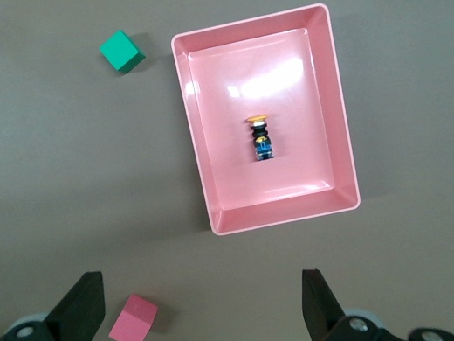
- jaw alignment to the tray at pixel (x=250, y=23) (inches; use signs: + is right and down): 2.0, -8.5
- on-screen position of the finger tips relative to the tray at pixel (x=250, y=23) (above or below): below
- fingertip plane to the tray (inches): 14.9
